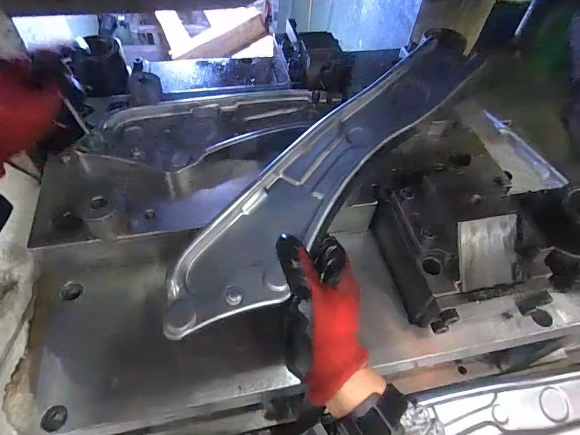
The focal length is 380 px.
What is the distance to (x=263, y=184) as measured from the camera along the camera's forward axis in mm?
406

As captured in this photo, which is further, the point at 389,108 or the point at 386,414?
the point at 389,108

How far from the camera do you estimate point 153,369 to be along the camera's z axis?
0.384 meters

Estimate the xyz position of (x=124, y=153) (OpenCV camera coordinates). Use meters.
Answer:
(-0.186, -0.072, 0.425)

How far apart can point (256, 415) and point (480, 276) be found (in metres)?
0.342

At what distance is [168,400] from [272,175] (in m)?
0.253

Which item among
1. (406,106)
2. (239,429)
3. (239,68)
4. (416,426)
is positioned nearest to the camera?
(416,426)

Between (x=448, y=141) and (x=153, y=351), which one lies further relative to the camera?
(x=448, y=141)

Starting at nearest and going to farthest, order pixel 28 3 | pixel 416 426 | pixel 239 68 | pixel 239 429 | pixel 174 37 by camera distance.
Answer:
pixel 28 3
pixel 416 426
pixel 239 429
pixel 239 68
pixel 174 37

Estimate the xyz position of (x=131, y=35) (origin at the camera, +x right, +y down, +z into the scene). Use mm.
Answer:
(-593, -682, 1420)

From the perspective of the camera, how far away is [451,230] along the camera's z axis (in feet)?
1.178

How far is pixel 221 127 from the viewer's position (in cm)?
47.2

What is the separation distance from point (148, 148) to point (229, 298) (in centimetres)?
20.0

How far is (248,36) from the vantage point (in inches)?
42.80

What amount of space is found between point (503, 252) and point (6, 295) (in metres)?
0.505

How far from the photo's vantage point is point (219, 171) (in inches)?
17.35

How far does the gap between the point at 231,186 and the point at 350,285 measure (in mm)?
188

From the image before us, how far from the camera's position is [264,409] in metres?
0.511

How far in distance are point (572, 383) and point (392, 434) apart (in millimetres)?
414

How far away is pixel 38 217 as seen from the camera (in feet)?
1.275

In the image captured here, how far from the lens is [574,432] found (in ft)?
1.731

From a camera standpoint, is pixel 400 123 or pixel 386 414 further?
pixel 400 123

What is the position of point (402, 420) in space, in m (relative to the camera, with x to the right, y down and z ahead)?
(0.088, 0.159, 0.297)
